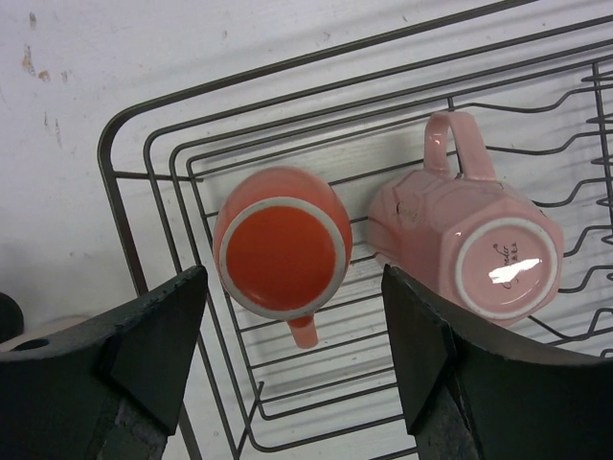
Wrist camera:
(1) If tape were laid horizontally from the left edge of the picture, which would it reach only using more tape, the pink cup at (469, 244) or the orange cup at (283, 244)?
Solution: the pink cup
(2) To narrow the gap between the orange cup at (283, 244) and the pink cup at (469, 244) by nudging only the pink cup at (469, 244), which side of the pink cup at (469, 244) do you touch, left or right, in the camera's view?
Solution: right
